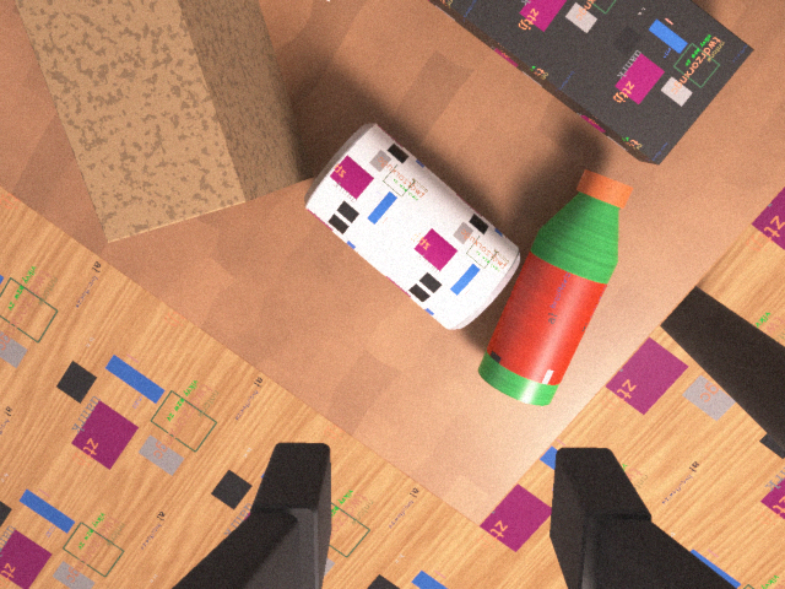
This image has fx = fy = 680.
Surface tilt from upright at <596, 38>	90°
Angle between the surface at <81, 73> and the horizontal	0°
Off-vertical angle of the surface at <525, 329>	60°
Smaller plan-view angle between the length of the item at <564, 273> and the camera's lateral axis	69°
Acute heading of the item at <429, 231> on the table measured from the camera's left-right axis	40°
